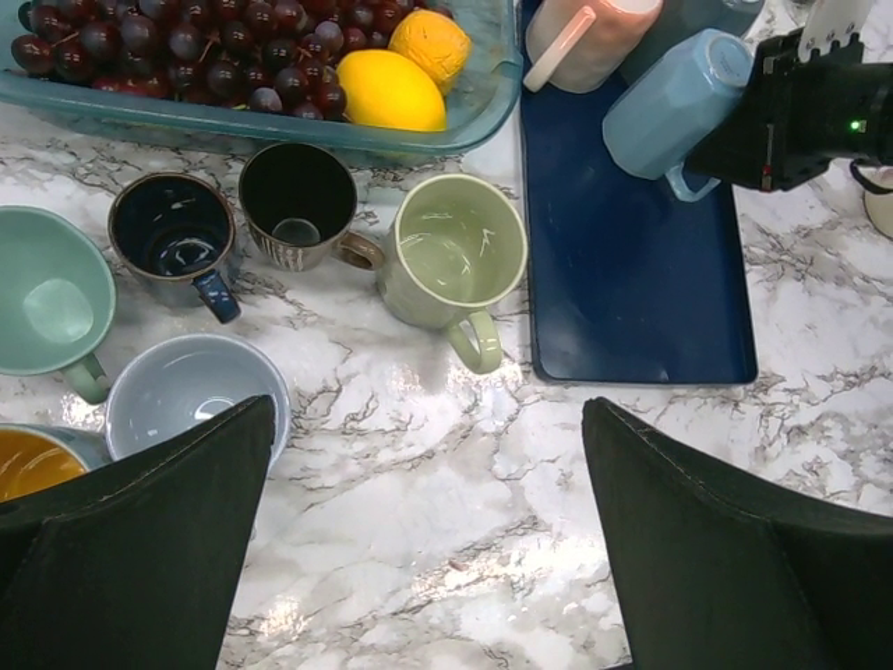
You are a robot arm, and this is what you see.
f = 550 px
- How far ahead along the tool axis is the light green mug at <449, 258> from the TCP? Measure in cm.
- 24.3 cm
